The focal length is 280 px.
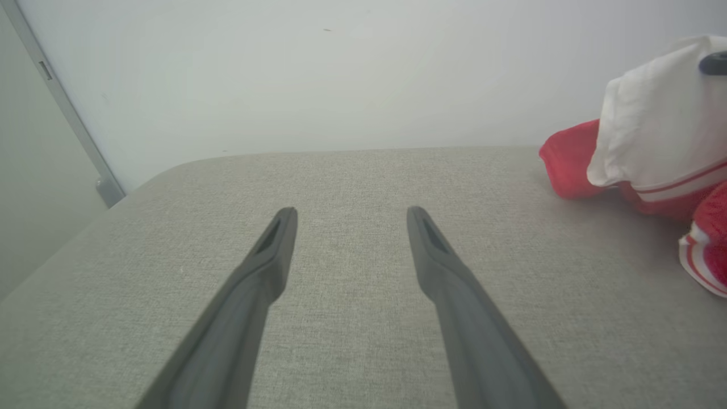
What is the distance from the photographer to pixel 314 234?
0.864 ft

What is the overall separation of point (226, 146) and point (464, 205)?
55.9 cm

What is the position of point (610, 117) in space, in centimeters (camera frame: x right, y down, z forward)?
(18.9, -6.0, 20.2)

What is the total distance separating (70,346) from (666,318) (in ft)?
1.39

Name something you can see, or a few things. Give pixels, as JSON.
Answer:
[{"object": "garment", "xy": [652, 119]}]

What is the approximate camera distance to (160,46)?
0.52m

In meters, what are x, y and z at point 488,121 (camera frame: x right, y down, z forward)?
(0.259, -0.154, 0.560)

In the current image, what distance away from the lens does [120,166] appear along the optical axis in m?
0.69

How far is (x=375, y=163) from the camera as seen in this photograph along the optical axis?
39.0cm

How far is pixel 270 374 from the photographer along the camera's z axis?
170 millimetres

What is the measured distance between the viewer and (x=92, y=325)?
0.675 ft

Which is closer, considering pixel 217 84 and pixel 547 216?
pixel 547 216

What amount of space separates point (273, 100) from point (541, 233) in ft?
1.72

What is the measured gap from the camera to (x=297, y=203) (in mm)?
311

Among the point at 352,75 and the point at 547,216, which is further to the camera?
the point at 352,75

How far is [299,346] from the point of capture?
0.595 ft

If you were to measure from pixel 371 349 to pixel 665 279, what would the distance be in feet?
0.74

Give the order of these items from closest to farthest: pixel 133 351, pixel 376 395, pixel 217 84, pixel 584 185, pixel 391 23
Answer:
pixel 376 395
pixel 133 351
pixel 584 185
pixel 391 23
pixel 217 84
